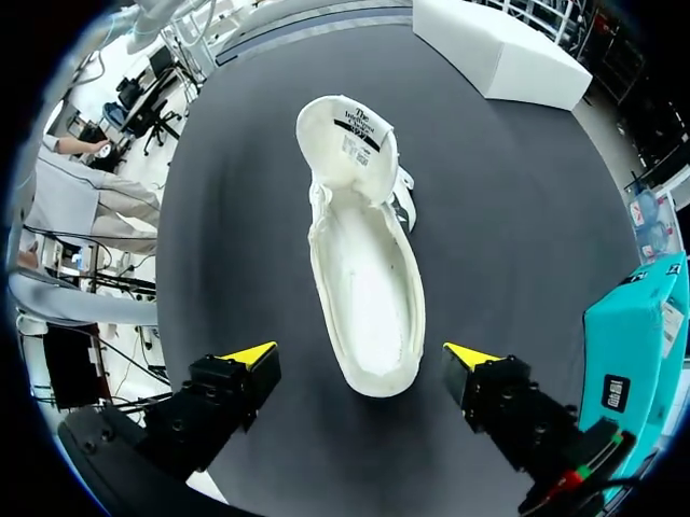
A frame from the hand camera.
the white sneaker at (348,189) grasp width	6.9 centimetres
